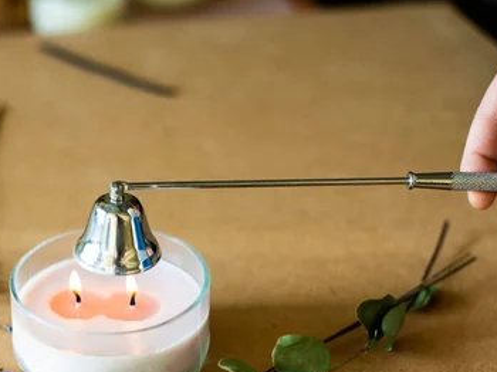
### Range to the snuffer handle at <408, 181> in cm? Format: JSON
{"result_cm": 63.7}

